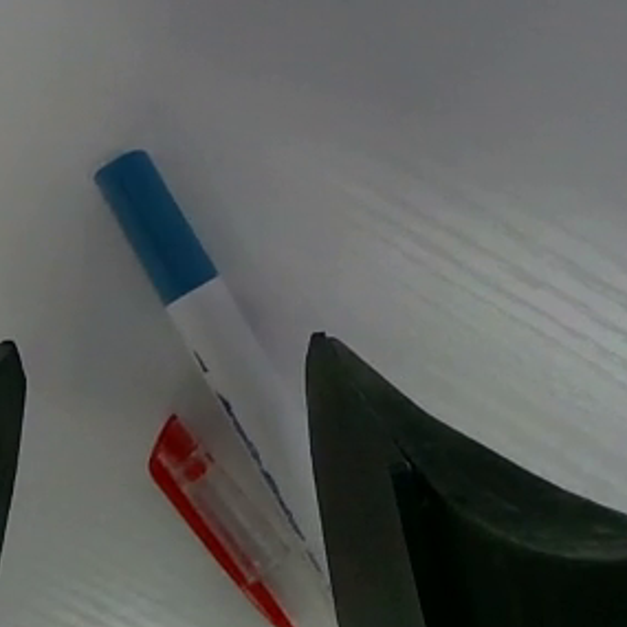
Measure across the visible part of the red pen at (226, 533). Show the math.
Actual size: about 1.3 cm
Opposite edges: (207, 549), (256, 509)
Size in the image = sqrt((256 - 207)^2 + (549 - 509)^2) = 63 px
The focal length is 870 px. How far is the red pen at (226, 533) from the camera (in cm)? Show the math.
Depth = focal length * actual size / size in the image = 870 * 1.3 / 63 = 18.0 cm
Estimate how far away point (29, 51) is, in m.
0.183
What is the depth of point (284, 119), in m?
0.177
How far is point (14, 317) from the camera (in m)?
0.185
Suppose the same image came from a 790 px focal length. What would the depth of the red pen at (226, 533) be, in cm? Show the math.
Depth = focal length * actual size / size in the image = 790 * 1.3 / 63 = 16.3 cm
